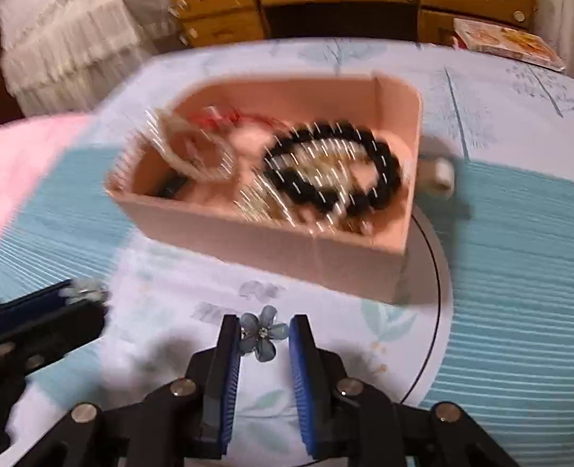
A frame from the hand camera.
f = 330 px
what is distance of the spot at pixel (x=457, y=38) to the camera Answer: The spot at pixel (x=457, y=38) appears at a camera distance of 60.3 cm.
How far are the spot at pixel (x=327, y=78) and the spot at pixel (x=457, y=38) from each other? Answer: The estimated distance from the spot at pixel (x=457, y=38) to the spot at pixel (x=327, y=78) is 66.4 cm.
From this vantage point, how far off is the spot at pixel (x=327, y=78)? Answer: The spot at pixel (x=327, y=78) lies at roughly 20.4 cm from the camera.
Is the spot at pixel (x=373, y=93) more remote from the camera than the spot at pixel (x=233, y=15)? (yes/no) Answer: no
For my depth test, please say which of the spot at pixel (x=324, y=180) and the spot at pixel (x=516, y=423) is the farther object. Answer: Checking the spot at pixel (x=324, y=180) against the spot at pixel (x=516, y=423), the farther from the camera turns out to be the spot at pixel (x=324, y=180).
